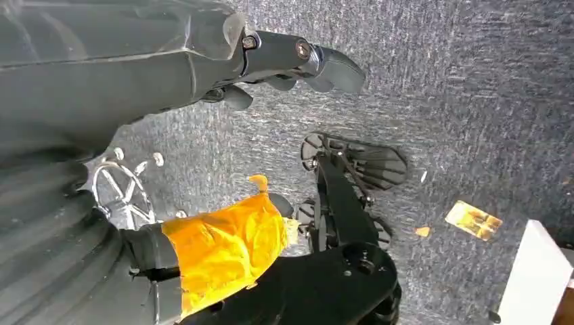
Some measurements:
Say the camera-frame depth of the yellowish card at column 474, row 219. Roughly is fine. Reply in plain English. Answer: Looks like 58 cm.
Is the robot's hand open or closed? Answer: The hand looks open, with its fingers extended.
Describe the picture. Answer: Black robot parts, including a hand and a section wrapped in orange material, are seen above a grey carpet with a few small scraps on it.
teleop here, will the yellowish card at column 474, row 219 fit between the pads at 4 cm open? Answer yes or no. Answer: no
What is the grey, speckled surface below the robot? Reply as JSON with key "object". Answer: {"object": "carpet"}
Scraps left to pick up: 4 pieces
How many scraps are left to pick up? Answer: There are 4 pieces left to pick up.
